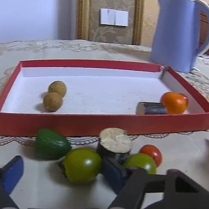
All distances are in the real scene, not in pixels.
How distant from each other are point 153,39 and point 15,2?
27.44 inches

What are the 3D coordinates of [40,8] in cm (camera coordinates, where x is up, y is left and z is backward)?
(50.9, 30.8, -82.7)

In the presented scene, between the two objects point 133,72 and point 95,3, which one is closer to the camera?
point 133,72

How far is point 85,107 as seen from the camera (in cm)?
26.5

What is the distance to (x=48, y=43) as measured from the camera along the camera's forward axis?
2.002ft

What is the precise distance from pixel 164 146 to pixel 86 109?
12.0 centimetres

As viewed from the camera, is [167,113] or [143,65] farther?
[143,65]

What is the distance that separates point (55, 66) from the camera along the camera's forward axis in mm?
343

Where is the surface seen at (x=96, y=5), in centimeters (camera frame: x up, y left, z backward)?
(51.2, 1.8, -86.5)

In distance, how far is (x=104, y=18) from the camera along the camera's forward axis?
0.912 m

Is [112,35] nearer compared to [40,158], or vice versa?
[40,158]

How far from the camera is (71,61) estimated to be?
1.147 ft

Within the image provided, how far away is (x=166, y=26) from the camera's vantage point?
48.7cm

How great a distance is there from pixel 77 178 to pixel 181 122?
16.2 cm

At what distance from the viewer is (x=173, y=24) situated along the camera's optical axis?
1.540 feet

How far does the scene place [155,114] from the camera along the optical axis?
0.216 m

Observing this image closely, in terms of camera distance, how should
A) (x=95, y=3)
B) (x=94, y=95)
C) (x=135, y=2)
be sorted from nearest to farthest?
1. (x=94, y=95)
2. (x=95, y=3)
3. (x=135, y=2)

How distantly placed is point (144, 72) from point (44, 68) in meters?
0.209

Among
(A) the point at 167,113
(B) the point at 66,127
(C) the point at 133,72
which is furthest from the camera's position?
(C) the point at 133,72

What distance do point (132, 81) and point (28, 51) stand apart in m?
0.324

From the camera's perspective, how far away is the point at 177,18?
0.457 meters

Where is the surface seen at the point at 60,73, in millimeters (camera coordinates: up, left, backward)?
(60, 84, -348)

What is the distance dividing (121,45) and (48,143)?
61.2 cm
